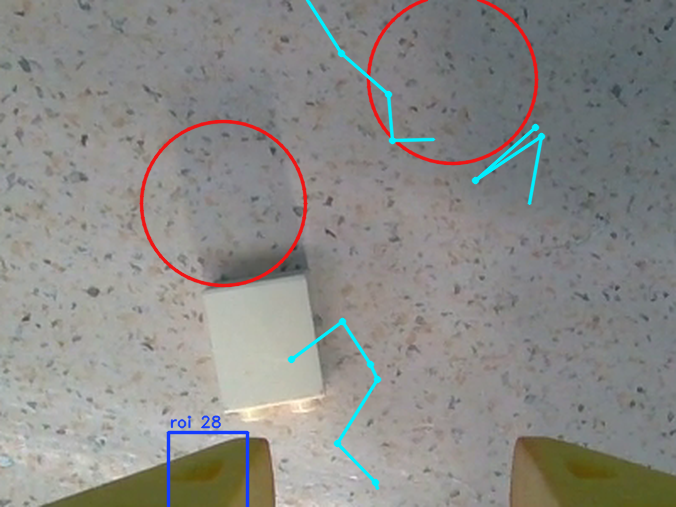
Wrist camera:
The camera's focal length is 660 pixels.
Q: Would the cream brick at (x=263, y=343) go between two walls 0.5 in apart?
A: no
